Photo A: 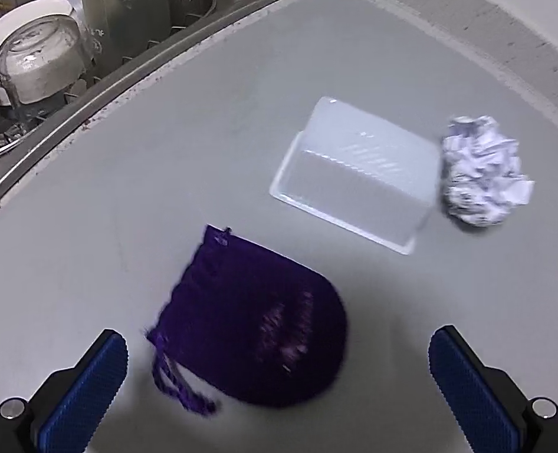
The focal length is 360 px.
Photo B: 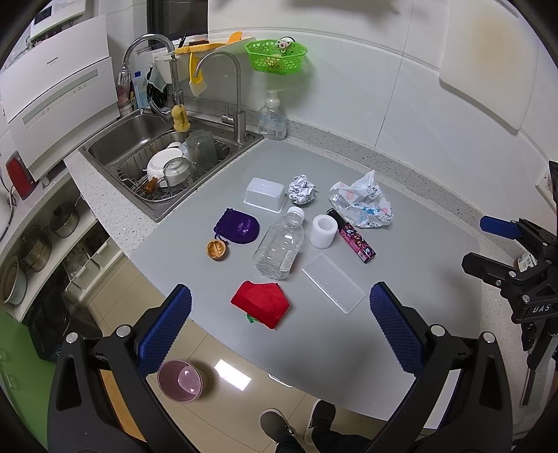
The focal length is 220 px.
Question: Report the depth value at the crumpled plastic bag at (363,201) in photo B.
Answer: It's about 413 millimetres away.

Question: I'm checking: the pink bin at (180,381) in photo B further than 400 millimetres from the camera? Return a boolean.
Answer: true

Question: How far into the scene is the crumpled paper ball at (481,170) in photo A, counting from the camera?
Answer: Around 164 millimetres.

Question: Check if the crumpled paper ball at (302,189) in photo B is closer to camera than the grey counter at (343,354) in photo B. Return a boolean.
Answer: false

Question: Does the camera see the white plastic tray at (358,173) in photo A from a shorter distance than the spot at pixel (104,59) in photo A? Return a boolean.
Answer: true

